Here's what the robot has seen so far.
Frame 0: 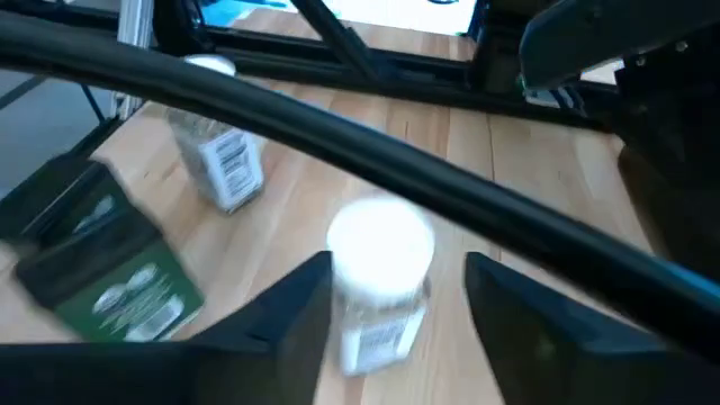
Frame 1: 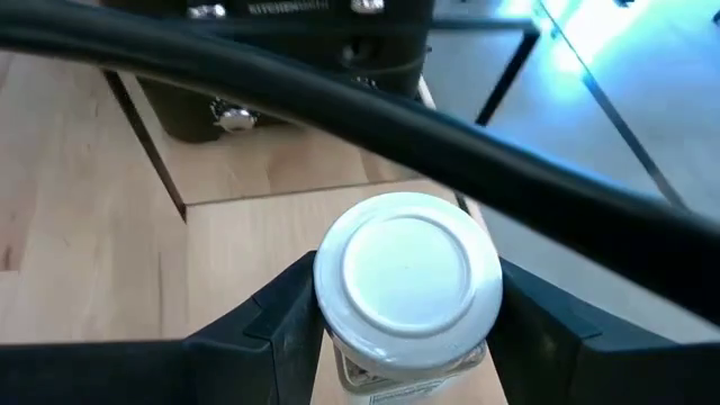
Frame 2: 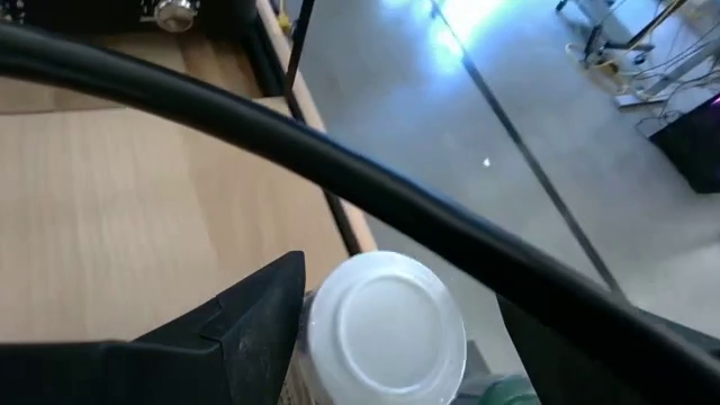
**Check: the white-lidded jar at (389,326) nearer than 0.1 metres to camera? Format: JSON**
{"result": true}

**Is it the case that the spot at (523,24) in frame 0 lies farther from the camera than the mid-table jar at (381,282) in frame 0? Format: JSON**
{"result": true}

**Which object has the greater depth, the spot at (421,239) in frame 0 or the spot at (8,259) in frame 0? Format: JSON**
{"result": "spot at (8,259) in frame 0"}

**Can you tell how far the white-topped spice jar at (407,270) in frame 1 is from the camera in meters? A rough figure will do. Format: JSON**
{"result_m": 0.09}

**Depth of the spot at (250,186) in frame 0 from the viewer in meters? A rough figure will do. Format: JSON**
{"result_m": 0.29}

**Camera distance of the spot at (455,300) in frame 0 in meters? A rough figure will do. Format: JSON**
{"result_m": 0.25}

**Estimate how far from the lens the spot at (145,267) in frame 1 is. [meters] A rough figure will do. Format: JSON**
{"result_m": 0.27}

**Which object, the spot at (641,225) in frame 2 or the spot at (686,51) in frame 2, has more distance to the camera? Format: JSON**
{"result": "spot at (686,51) in frame 2"}

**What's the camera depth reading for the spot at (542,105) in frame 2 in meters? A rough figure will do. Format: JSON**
{"result_m": 2.09}

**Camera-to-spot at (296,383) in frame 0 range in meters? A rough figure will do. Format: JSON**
{"result_m": 0.07}

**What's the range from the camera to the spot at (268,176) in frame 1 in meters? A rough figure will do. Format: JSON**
{"result_m": 0.33}

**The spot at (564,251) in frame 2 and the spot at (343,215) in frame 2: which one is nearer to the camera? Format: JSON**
{"result": "spot at (343,215) in frame 2"}

